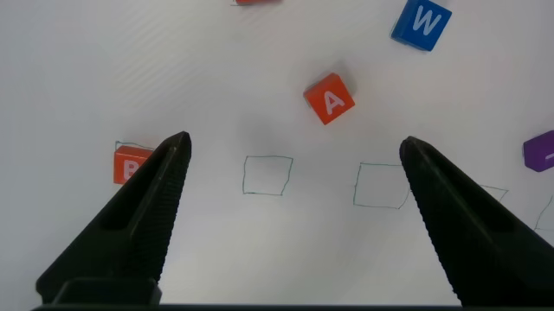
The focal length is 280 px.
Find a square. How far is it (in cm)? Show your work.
Pixel: (266, 177)
Edges: (244, 174), (289, 176)
Apparent size = sqrt((289 - 244)^2 + (176 - 174)^2) = 45 px
Physical size ≈ 4.2 cm
Depth = focal length * physical size / apparent size = 280 * 4.2 / 45 = 26.1 cm
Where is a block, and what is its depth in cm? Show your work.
Pixel: (424, 18)
Edges: (401, 14), (441, 34)
Apparent size = sqrt((441 - 401)^2 + (34 - 14)^2) = 45 px
Physical size ≈ 3.4 cm
Depth = focal length * physical size / apparent size = 280 * 3.4 / 45 = 21.2 cm
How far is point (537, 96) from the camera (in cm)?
25.3
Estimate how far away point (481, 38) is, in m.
0.226
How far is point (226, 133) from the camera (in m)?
0.238
